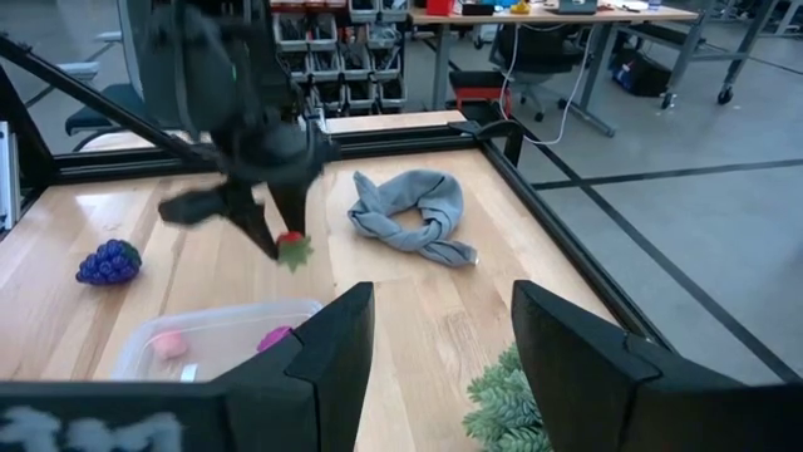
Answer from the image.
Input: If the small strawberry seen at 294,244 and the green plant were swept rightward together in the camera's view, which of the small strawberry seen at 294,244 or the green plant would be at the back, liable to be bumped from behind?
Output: the small strawberry
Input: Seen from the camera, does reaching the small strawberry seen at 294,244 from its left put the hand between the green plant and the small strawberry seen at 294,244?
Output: no
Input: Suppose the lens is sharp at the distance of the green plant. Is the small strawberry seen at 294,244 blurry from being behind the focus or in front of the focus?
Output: behind the focus
